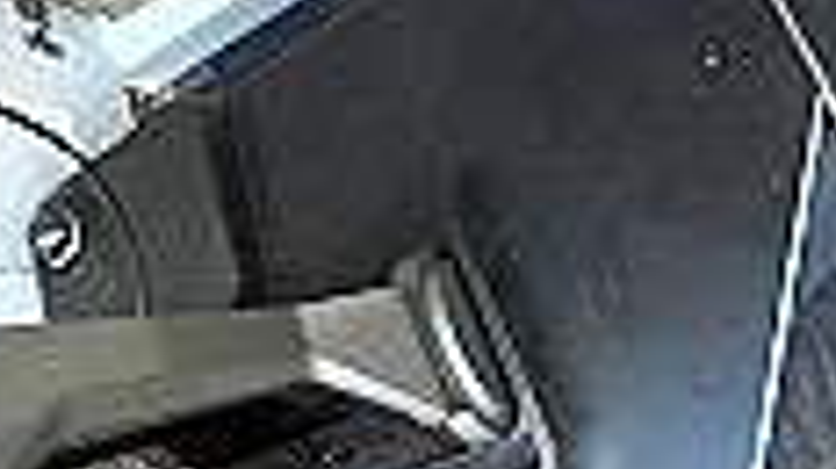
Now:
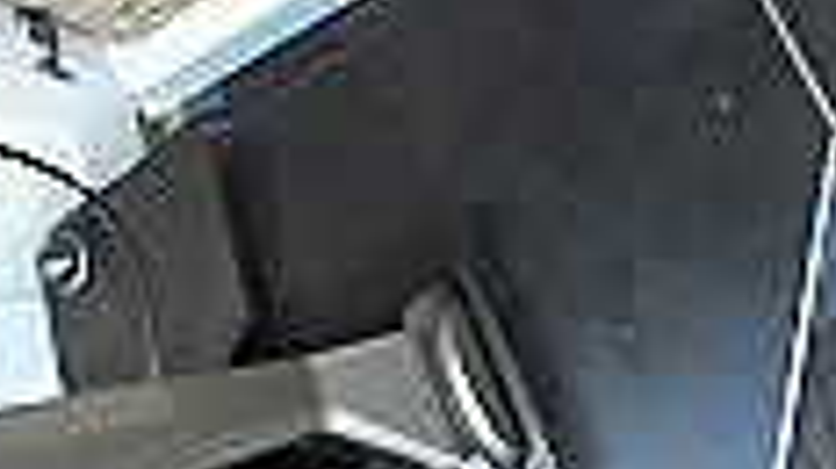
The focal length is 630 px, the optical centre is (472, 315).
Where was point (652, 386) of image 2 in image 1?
[638, 342]
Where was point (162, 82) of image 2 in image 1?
[147, 61]
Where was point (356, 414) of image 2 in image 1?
[342, 364]
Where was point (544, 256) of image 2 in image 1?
[532, 217]
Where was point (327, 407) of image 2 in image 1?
[314, 357]
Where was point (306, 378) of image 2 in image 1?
[292, 327]
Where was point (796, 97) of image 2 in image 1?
[782, 50]
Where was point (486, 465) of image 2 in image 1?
[473, 420]
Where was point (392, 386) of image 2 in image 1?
[377, 336]
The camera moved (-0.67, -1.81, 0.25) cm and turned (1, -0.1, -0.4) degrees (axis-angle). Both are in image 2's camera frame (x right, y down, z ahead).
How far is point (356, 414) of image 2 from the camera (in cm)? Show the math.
Match in image 1: (342, 364)
Lens distortion: small
With the camera's turn undone = (342, 364) rotated by (-1, 0.1, 0.4) degrees = (343, 374)
Shift in y = 374 − 414 = -40 px
Pixels from centre = 374 − 315 = 59 px
Depth = (focal length × move down − pixels from centre × move ahead) / shift = (630 × (-1.81) − 59 × 0.25) / (-40) = (-1140.3 − 14.75) / (-40) = -1155.05 / (-40) = 28.9 cm
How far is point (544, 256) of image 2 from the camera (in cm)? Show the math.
Match in image 1: (532, 217)
Lens distortion: small
With the camera's turn undone = (532, 217) rotated by (-1, 0.1, 0.4) degrees = (534, 229)
Shift in y = 229 − 256 = -27 px
Pixels from centre = 229 − 315 = -86 px
Depth = (focal length × move down − pixels from centre × move ahead) / shift = (630 × (-1.81) − (-86) × 0.25) / (-27) = (-1140.3 − (-21.5)) / (-27) = -1118.8 / (-27) = 41.4 cm
